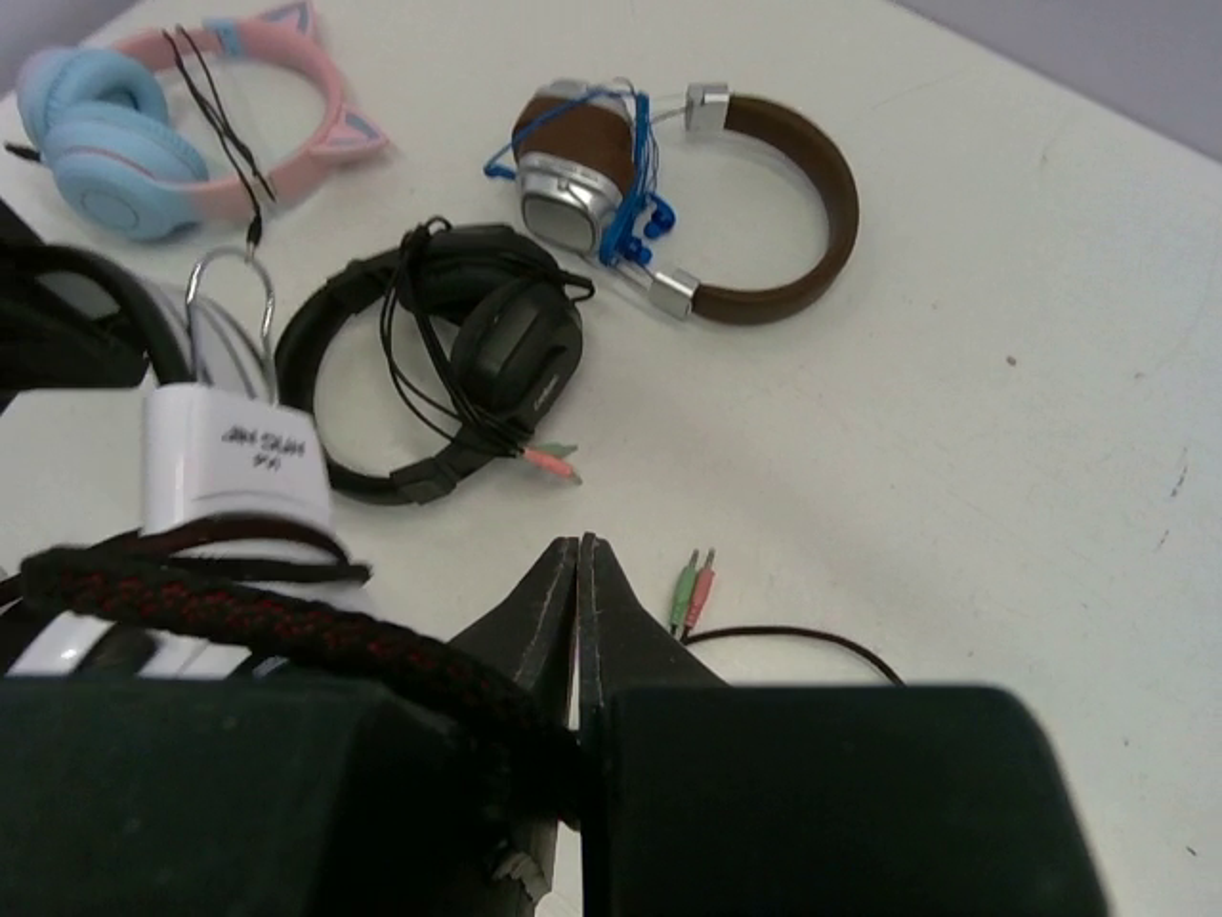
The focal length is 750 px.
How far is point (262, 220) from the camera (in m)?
0.52
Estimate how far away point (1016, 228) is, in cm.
48.2
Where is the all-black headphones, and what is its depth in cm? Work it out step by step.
Pixel: (482, 277)
Opposite edges: (407, 502), (449, 225)
Apparent size = √((449 − 407)² + (502 − 225)²) = 280 px
Physical size ≈ 15.5 cm
Depth = focal length × physical size / apparent size = 750 × 15.5 / 280 = 41.5 cm
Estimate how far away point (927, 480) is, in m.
0.42
